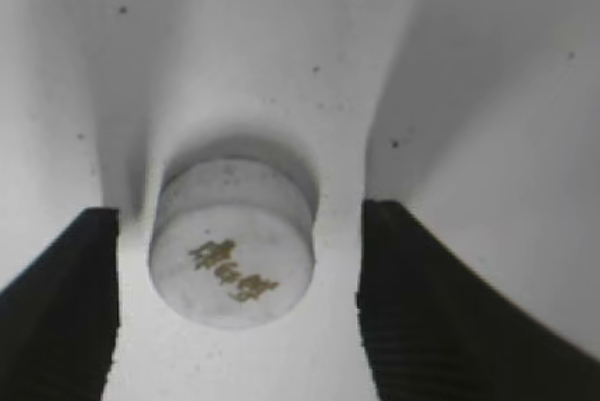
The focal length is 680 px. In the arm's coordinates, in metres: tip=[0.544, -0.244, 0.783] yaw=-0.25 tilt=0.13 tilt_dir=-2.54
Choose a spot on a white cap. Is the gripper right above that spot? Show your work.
White cap: at (232, 242)
Where the gripper would land: (240, 255)
Offset right in the picture ≈ -0.001 m
Offset up in the picture ≈ 0.005 m
Picture right, in the arm's axes = (cos(yaw), sin(yaw)) = (cos(-0.25), sin(-0.25)) = (0.969, -0.247)
Picture up, in the arm's axes = (-sin(yaw), cos(yaw)) = (0.247, 0.969)
Move = offset right × picture right + offset up × picture up = -0.001 × (0.969, -0.247) + 0.005 × (0.247, 0.969) = (0.000, 0.005) m
Target = tip + move = (0.544, -0.244) + (0.000, 0.005) = (0.544, -0.239) m
Distance to move = √(0.000² + 0.005²) = 0.005 m
Lined up (within 0.02 m)? 0.005 < 0.02, so yes
